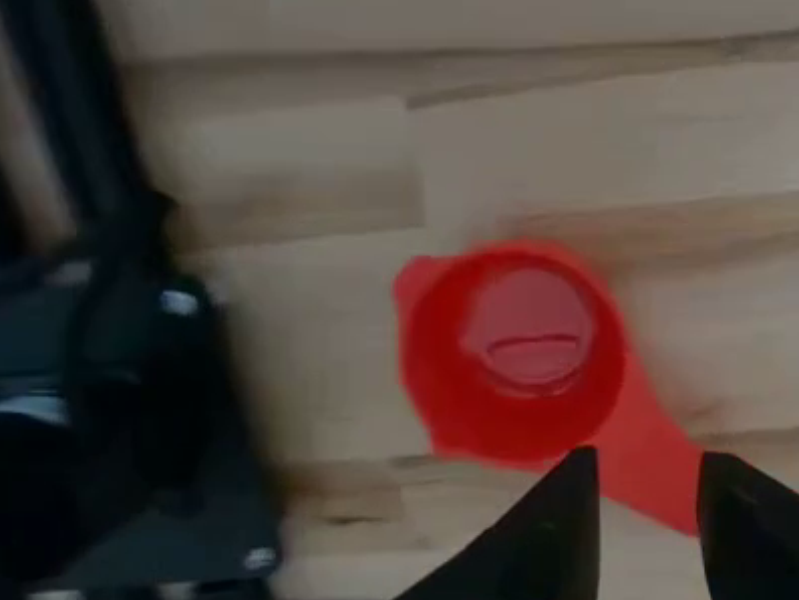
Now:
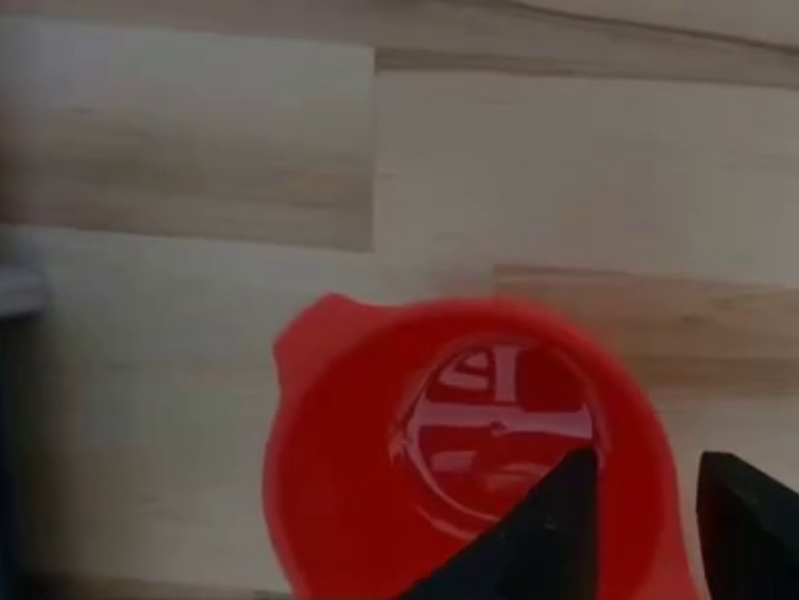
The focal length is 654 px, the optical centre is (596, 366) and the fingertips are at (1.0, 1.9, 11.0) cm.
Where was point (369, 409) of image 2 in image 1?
[449, 322]
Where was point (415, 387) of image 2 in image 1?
[473, 307]
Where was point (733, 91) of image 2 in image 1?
[640, 78]
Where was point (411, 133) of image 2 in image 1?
[437, 147]
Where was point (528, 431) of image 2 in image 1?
[544, 322]
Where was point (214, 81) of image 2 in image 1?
[310, 137]
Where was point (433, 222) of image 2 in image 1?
[461, 200]
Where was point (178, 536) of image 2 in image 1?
[351, 429]
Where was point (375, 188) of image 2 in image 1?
[422, 186]
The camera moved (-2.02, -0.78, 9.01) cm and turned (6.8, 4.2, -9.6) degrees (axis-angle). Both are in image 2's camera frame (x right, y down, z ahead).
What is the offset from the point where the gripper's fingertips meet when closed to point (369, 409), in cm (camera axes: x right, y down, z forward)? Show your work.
Match in image 1: (449, 322)
Lens distortion: small
With the camera's turn undone = (449, 322) rotated by (-6.8, -4.2, 9.6) degrees = (402, 371)
Parallax in y = 371 - 409 = -38 px
Pixels from centre = 371 - 366 = 5 px
Depth = (focal length * move down - pixels from centre * move ahead) / parallax = (654 * (-0.78) - 5 * 9.01) / (-38) = (-510.12 - 45.05) / (-38) = -555.17 / (-38) = 14.6 cm
Right of the camera = (x - centre x) * depth / focal length = (369 - 596) * 14.6 / 654 = -5.1 cm
Down from the camera = (y - centre y) * depth / focal length = (409 - 366) * 14.6 / 654 = 1.0 cm
From the fingertips = (right, down, depth) - fingertips = (-5.1, 1.0, 14.6) - (1.0, 1.9, 11.0) = (-6.1, -0.9, 3.6) cm
Between the fingers? no
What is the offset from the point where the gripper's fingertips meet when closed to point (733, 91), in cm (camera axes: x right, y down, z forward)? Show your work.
Match in image 1: (640, 78)
Lens distortion: small
With the camera's turn undone = (640, 78) rotated by (-6.8, -4.2, 9.6) degrees = (630, 174)
Parallax in x = 630 - 733 = -103 px
Pixels from centre = 630 - 596 = 34 px
Depth = (focal length * move right - pixels from centre * move ahead) / parallax = (654 * (-2.02) - 34 * 9.01) / (-103) = (-1321.08 - 306.34) / (-103) = -1627.42 / (-103) = 15.8 cm
Right of the camera = (x - centre x) * depth / focal length = (733 - 596) * 15.8 / 654 = 3.3 cm
Down from the camera = (y - centre y) * depth / focal length = (91 - 366) * 15.8 / 654 = -6.6 cm
From the fingertips = (right, down, depth) - fingertips = (3.3, -6.6, 15.8) - (1.0, 1.9, 11.0) = (2.3, -8.5, 4.8) cm
Between the fingers? no
